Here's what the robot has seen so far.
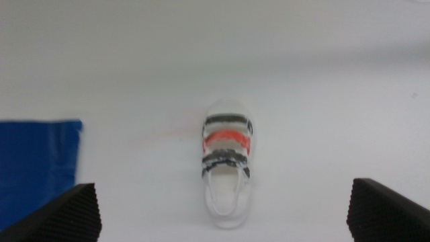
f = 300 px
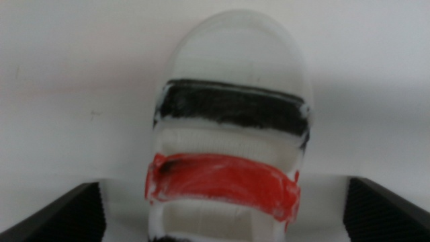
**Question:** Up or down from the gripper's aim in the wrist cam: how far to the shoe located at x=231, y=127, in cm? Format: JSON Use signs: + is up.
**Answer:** {"up_cm": 3.9}

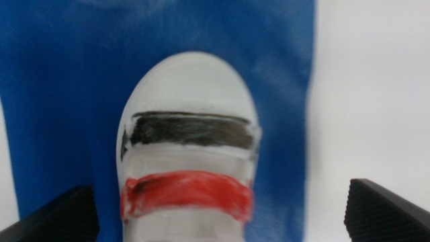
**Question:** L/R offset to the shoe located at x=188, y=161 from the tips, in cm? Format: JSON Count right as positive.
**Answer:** {"right_cm": -1.6}

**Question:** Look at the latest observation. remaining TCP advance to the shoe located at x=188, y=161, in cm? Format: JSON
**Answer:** {"answer_cm": 0.7}

